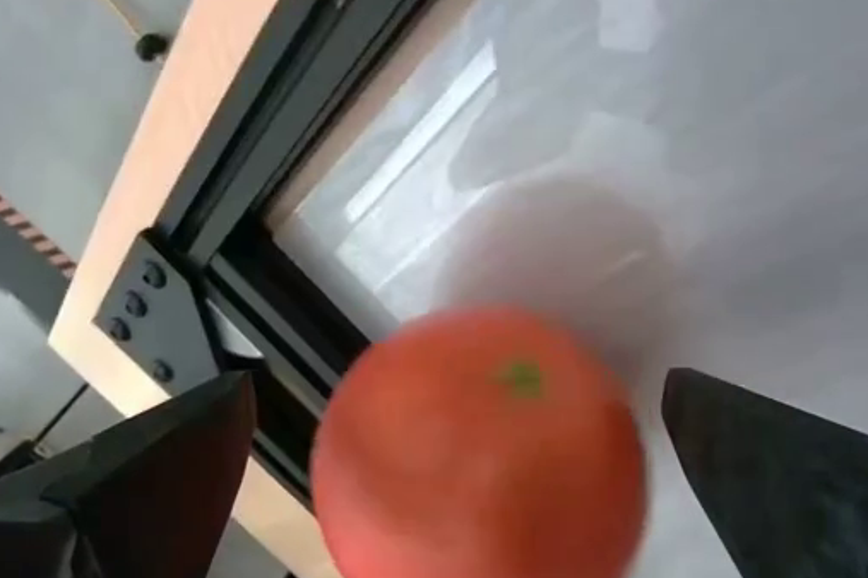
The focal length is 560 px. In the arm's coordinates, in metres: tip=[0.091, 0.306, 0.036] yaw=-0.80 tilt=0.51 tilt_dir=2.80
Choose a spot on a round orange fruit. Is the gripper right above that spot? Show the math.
Round orange fruit: pixel (480, 450)
Where the gripper would land: (459, 398)
Offset right in the image ≈ 0.008 m
Offset up in the image ≈ 0.002 m
Image right, in the arm's axes = (cos(yaw), sin(yaw)) = (cos(-0.80), sin(-0.80)) = (0.697, -0.717)
Image up, in the arm's axes = (-sin(yaw), cos(yaw)) = (0.717, 0.697)
Move = offset right × image right + offset up × image up = 0.008 × (0.697, -0.717) + 0.002 × (0.717, 0.697) = (0.007, -0.004) m
Target = tip + move = (0.091, 0.306) + (0.007, -0.004) = (0.098, 0.302) m
Length of the move = √(0.007² + (-0.004)²) = 0.008 m
Lined up (within 0.02 m)? 0.008 < 0.02, so yes
